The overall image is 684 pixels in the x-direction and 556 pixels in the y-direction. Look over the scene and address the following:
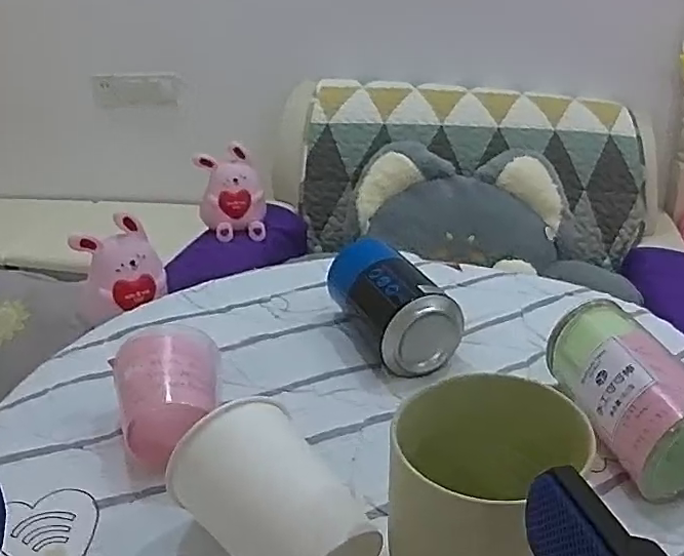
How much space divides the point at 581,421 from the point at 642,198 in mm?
1001

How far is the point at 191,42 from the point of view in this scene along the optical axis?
138.4 cm

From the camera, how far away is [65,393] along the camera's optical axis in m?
0.402

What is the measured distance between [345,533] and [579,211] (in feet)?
3.230

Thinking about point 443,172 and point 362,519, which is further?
point 443,172

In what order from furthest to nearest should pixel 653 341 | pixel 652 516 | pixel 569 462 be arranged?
pixel 653 341 → pixel 652 516 → pixel 569 462

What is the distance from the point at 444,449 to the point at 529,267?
0.798 meters

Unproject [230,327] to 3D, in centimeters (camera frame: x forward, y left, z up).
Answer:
(49.8, 8.9, -4.0)

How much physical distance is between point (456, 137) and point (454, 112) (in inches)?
2.53

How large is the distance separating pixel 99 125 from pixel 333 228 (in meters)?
0.769

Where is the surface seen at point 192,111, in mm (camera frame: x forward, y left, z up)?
(1459, 355, 405)

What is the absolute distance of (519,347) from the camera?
475 millimetres

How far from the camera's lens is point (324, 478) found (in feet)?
0.880

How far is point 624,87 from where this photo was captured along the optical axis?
119.5 cm

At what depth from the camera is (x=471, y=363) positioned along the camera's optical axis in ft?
1.491

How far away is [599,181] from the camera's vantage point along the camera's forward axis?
1.100m

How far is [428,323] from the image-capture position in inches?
16.75

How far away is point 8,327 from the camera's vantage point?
1.082 metres

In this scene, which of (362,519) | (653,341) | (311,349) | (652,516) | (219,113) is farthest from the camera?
(219,113)

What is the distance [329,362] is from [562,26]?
103.6 cm

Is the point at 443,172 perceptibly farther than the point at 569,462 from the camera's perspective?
Yes

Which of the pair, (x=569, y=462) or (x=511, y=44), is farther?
(x=511, y=44)

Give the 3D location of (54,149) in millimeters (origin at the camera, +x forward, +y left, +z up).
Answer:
(1598, 787, 363)
